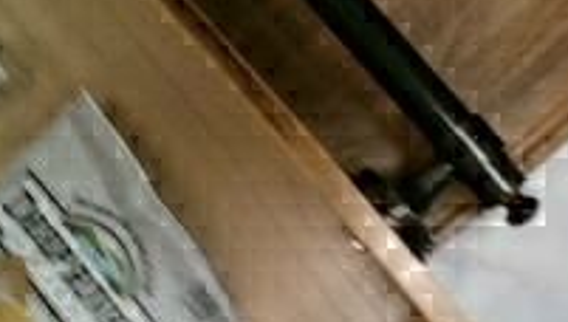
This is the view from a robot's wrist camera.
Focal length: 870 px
Range to the surface at (x=388, y=159) (millimeters)? 425
what depth is the surface at (x=467, y=241) at
[millimeters] 435
Locate a chip bag with one point. (x=21, y=309)
